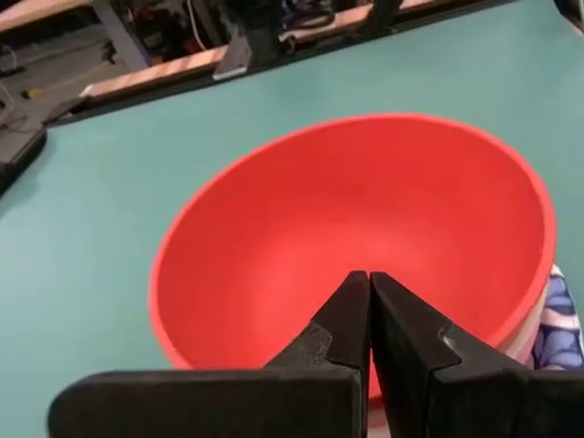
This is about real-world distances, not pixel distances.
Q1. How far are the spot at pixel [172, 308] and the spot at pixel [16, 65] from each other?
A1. About 4970 mm

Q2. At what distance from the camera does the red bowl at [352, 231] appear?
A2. About 218 mm

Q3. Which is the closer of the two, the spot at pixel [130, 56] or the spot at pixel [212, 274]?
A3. The spot at pixel [212, 274]

